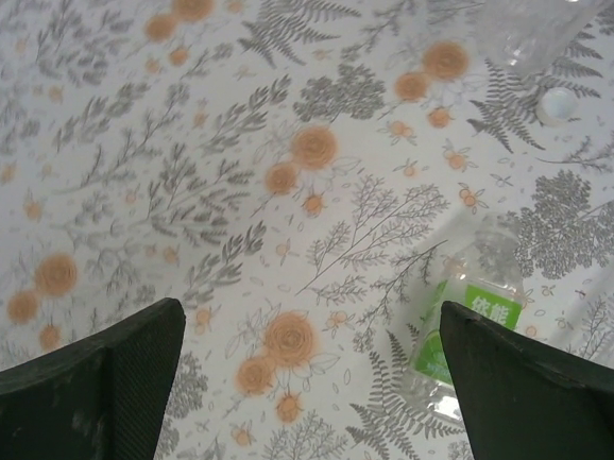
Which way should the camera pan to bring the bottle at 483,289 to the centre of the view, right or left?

right

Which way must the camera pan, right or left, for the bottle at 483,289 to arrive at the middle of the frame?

right

